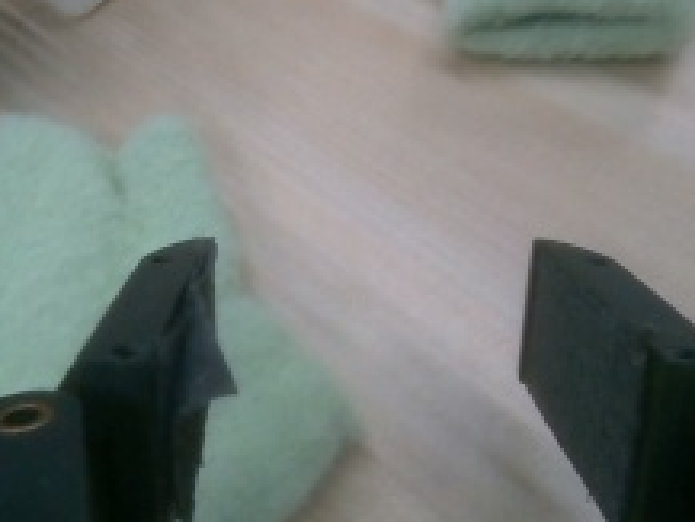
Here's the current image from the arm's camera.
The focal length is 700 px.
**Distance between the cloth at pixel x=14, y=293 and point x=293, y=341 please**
2.2 inches

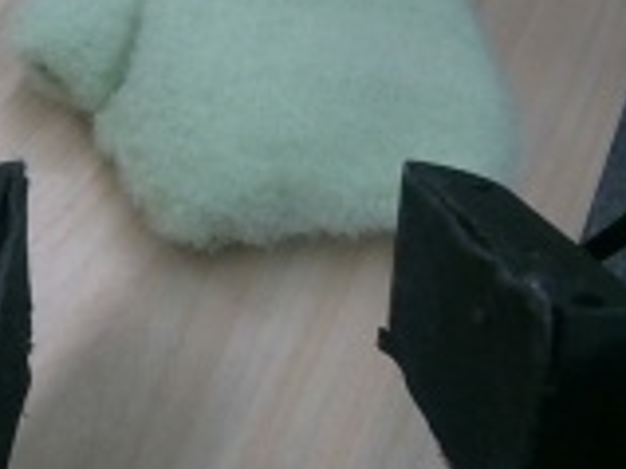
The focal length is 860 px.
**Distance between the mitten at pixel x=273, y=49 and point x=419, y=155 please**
1.1 inches

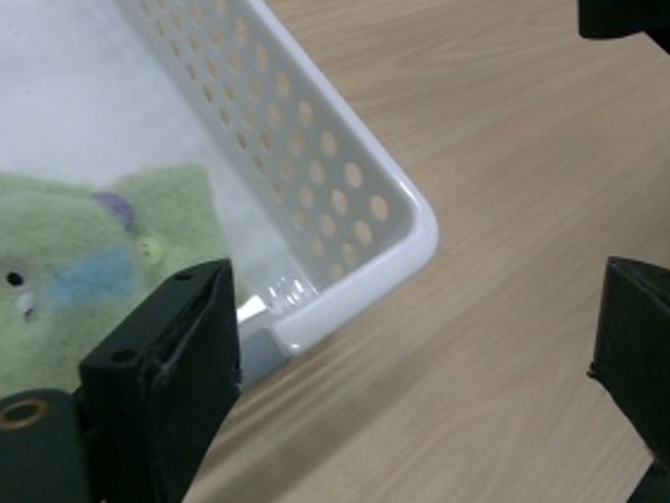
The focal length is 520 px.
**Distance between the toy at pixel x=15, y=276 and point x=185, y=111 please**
5.5 inches

